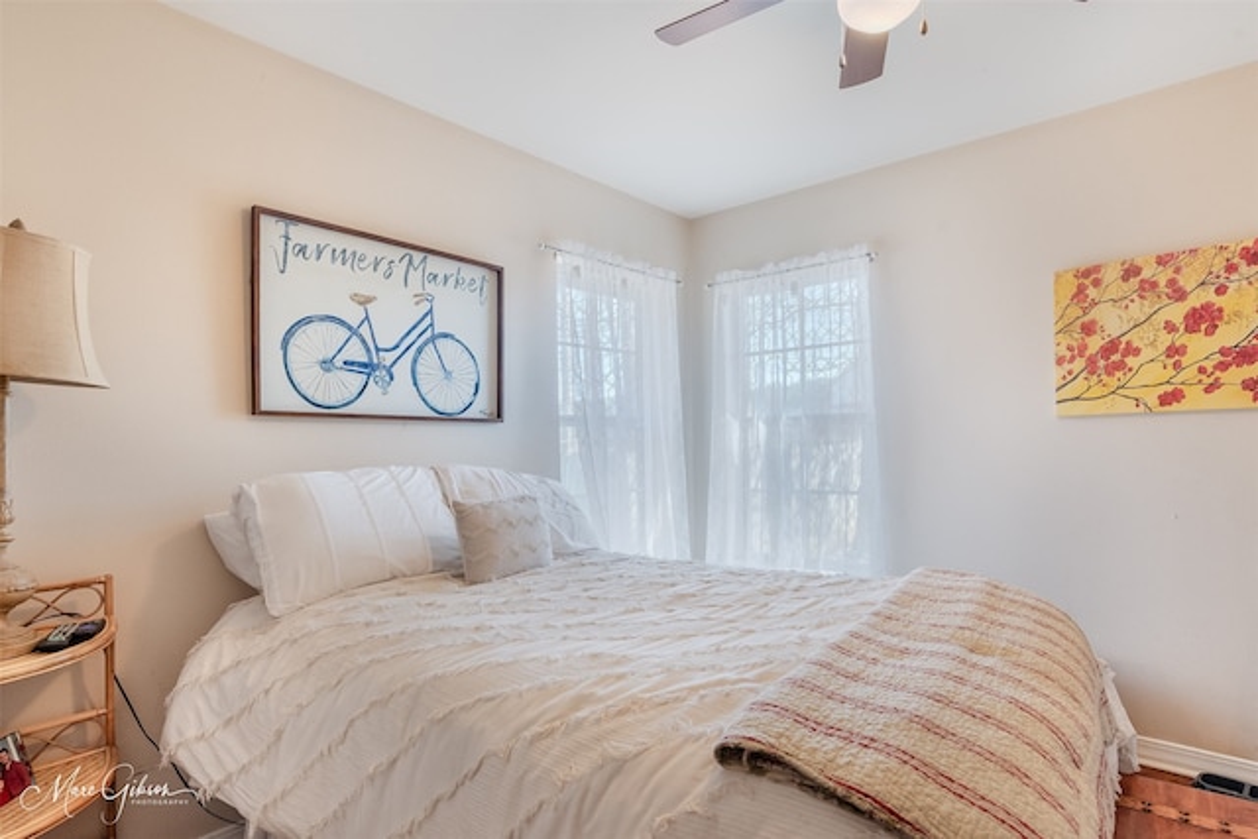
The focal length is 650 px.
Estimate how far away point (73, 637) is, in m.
1.505
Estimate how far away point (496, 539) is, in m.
2.084
